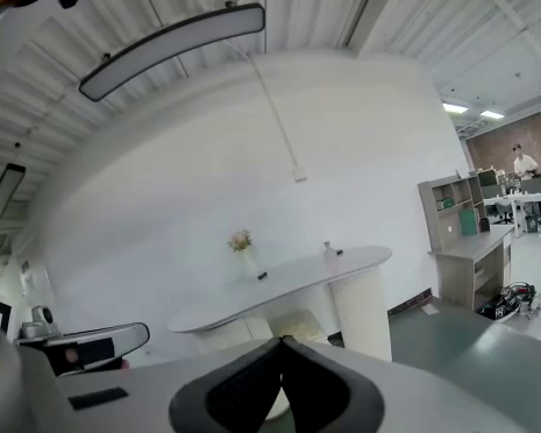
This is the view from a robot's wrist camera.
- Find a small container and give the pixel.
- (x=326, y=250)
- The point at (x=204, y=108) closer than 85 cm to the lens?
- no
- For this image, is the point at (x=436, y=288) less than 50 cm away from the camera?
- no
